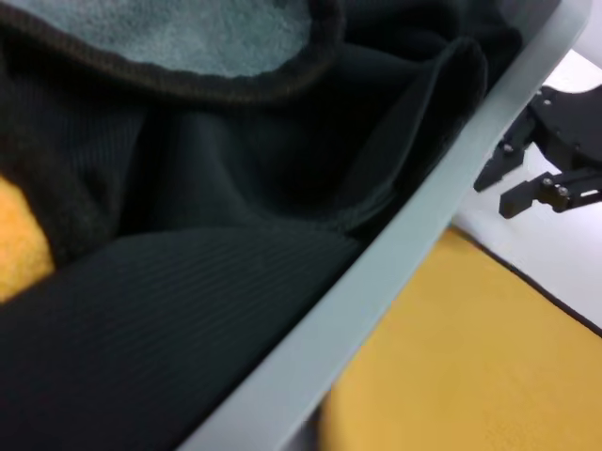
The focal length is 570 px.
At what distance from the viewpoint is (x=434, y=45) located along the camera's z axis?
163mm

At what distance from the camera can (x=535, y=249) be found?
0.454 m

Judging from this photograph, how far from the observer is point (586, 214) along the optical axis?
52.6 centimetres

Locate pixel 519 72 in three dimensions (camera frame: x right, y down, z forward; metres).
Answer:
(0.063, -0.044, 0.162)

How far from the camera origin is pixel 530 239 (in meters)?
0.461

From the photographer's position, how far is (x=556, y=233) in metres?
0.480

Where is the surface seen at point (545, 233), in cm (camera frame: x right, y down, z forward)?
(20.5, 0.4, 47.4)

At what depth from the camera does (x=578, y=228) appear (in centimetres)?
49.8

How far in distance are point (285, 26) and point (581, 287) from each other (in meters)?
0.388

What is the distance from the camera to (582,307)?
16.95 inches

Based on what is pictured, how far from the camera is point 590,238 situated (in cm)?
49.5

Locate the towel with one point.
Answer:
(451, 356)
